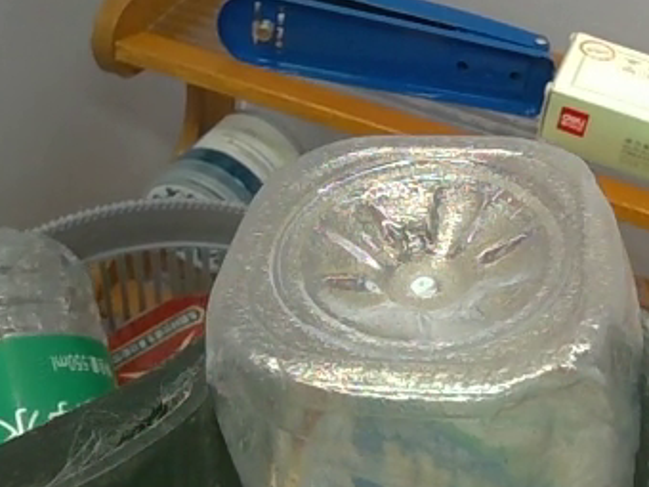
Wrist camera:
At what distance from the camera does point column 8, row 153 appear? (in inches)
19.0 inches
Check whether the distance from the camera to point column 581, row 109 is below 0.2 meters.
no
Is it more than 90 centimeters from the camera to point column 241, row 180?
no
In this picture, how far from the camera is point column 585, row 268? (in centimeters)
11.4 centimeters
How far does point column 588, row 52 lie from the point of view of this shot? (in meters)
0.358 meters
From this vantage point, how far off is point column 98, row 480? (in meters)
0.080 meters
